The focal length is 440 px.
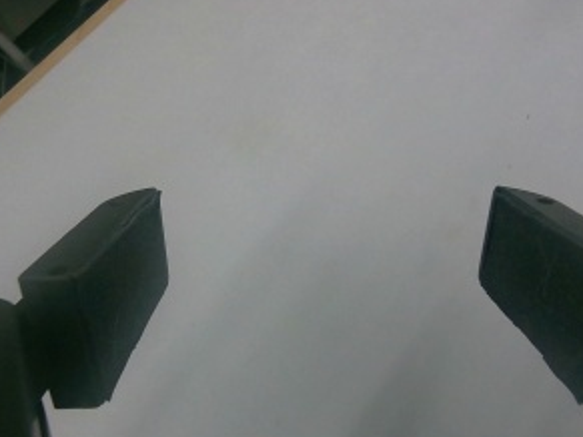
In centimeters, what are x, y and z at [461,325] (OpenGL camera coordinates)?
(6.1, -3.8, -15.3)

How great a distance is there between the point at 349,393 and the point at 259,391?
0.035 meters

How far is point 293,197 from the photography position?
0.204 m

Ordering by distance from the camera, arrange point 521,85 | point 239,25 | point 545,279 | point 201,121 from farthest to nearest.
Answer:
point 239,25 → point 201,121 → point 521,85 → point 545,279

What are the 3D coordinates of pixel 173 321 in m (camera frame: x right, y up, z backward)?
(-0.052, -0.046, -0.192)

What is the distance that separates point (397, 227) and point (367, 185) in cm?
2.6

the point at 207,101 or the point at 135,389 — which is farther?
the point at 207,101

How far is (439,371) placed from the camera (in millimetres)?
148

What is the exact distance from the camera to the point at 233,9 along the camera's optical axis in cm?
30.3

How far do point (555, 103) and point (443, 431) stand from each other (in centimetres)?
14.2

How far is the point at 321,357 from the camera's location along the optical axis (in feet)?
0.534

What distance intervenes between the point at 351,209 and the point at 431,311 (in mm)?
56

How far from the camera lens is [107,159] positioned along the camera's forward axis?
0.264 m

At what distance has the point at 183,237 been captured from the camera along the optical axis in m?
0.214

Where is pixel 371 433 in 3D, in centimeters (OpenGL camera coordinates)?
(2.7, -7.3, -14.5)

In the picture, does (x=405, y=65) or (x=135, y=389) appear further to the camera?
(x=405, y=65)

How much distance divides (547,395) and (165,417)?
0.138 metres

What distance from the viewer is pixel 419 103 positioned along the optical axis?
0.682 ft

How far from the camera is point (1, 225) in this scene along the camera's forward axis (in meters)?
0.266

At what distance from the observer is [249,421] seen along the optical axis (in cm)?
16.0

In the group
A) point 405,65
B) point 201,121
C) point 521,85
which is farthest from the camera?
point 201,121

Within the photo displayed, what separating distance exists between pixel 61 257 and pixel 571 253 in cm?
9.0

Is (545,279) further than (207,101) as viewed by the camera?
No
